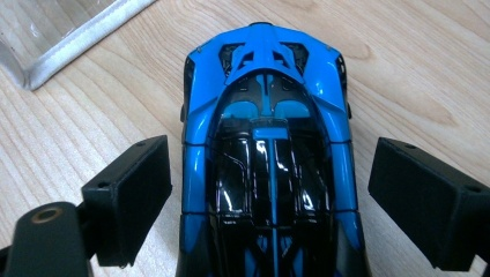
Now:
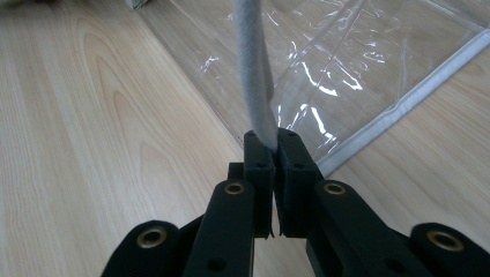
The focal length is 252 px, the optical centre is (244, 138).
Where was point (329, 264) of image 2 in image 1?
on the gripper
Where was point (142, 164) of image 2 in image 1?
out of view
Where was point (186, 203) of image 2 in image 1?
out of view
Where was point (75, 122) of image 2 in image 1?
out of view
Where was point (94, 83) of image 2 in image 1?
out of view
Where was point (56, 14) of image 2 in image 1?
out of view
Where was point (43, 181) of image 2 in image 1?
out of view
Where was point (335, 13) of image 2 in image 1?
out of view
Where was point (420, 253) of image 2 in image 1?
on the gripper
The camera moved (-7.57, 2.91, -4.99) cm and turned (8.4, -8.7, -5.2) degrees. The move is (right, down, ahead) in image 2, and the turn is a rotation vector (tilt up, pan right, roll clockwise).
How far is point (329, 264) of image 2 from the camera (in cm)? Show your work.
Match in image 1: it moves with the camera, so can't triangulate
Estimated depth ≈ 6.5 cm
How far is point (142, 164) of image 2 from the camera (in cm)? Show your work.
Match in image 1: out of view, so can't triangulate
Estimated depth ≈ 17.5 cm
